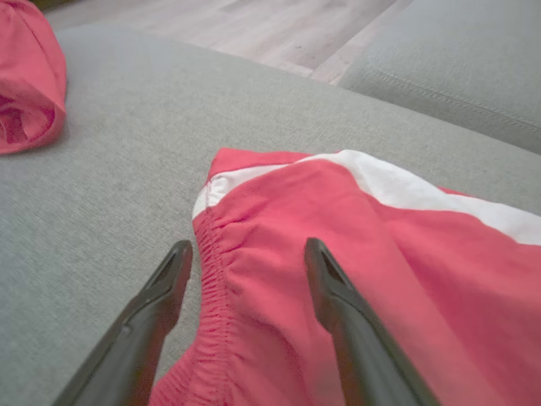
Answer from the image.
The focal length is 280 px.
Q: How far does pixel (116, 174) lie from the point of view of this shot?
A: About 19.3 centimetres from the camera.
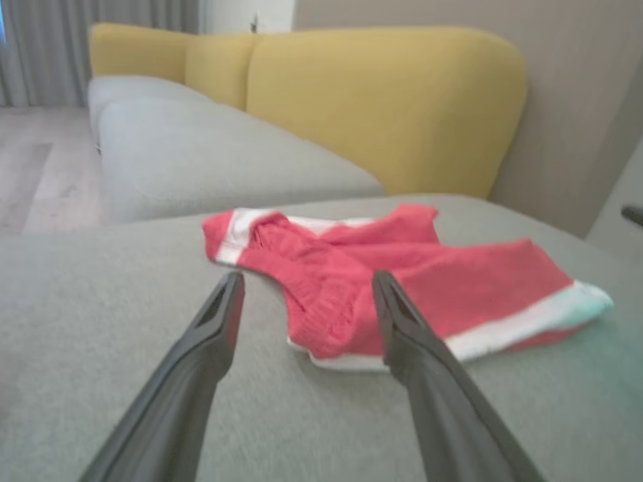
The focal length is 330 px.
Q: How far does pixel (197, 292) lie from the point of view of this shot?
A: About 24.0 centimetres from the camera.
